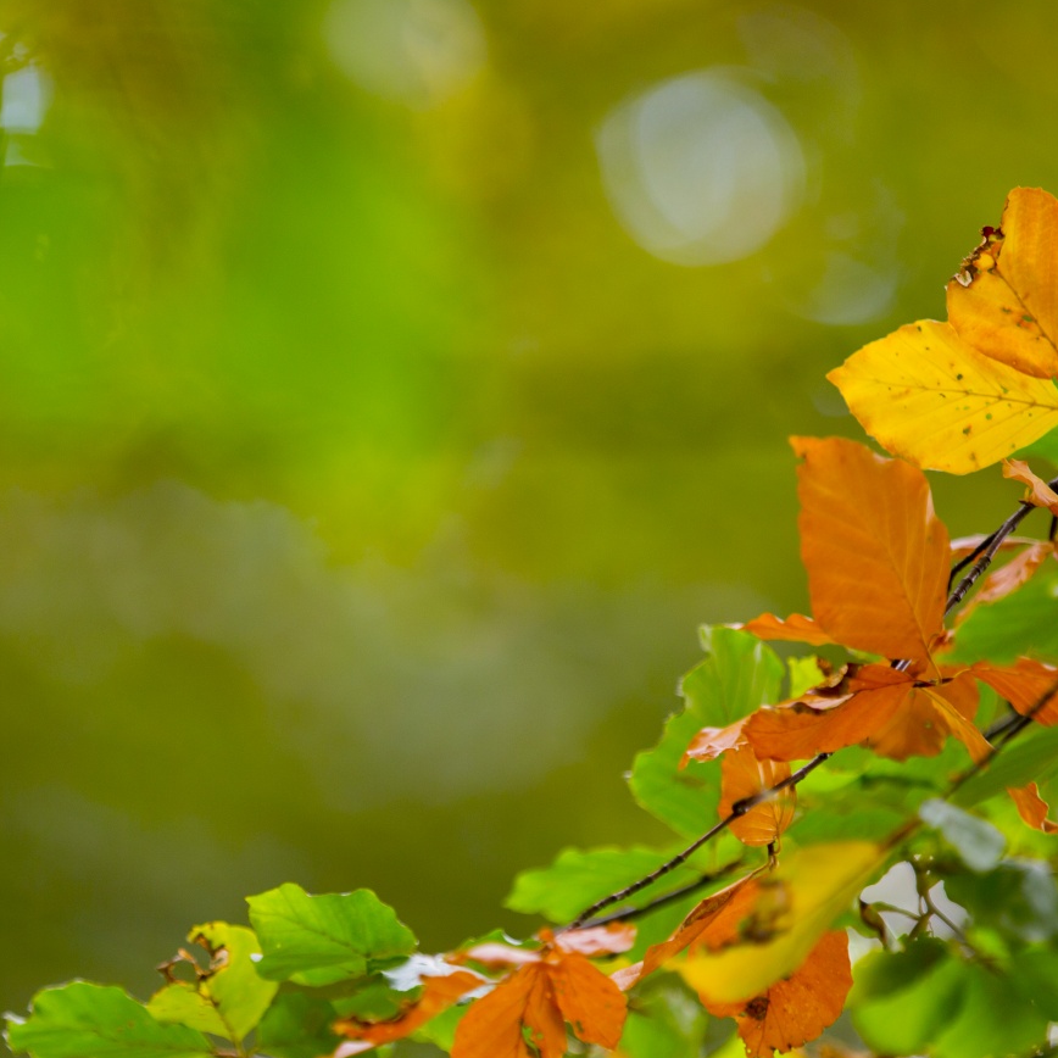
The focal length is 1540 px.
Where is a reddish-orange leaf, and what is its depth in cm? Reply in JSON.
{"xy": [870, 549], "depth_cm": 38.4}
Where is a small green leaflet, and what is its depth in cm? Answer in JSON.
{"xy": [96, 1029], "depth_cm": 45.9}
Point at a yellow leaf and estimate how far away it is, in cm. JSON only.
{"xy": [946, 399], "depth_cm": 40.4}
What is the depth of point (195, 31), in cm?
34.3
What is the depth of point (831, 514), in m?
0.384
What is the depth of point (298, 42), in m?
0.336
